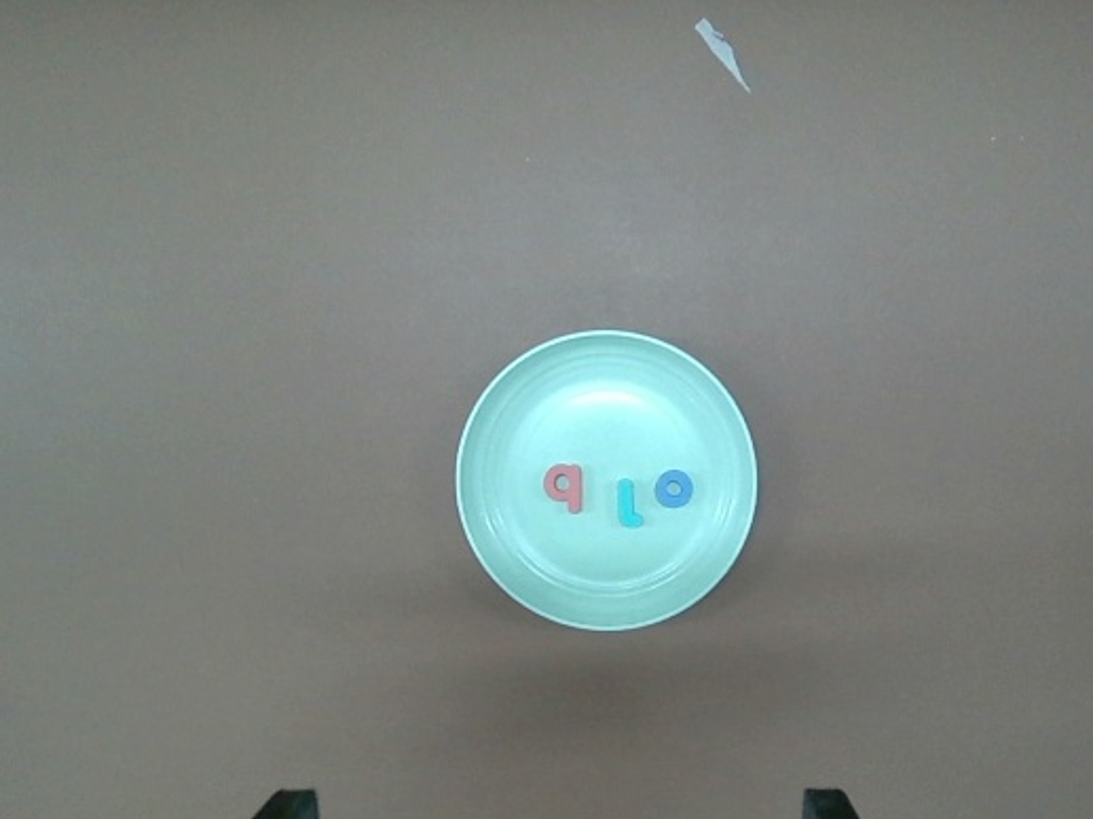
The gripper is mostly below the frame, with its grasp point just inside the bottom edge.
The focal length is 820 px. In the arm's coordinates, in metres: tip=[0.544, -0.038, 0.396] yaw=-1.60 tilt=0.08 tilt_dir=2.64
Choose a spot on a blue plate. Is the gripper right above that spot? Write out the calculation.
Blue plate: at (605, 477)
Where the gripper would land: (621, 497)
Offset right in the image ≈ -0.011 m
Offset up in the image ≈ 0.014 m
Image right, in the arm's axes = (cos(yaw), sin(yaw)) = (cos(-1.60), sin(-1.60)) = (-0.029, -1.000)
Image up, in the arm's axes = (-sin(yaw), cos(yaw)) = (1.000, -0.029)
Move = offset right × image right + offset up × image up = -0.011 × (-0.029, -1.000) + 0.014 × (1.000, -0.029) = (0.014, 0.011) m
Goal = tip + move = (0.544, -0.038) + (0.014, 0.011) = (0.558, -0.027) m
Distance to move = √(0.014² + 0.011²) = 0.018 m
Lined up (within 0.02 m)? 0.018 < 0.02, so yes
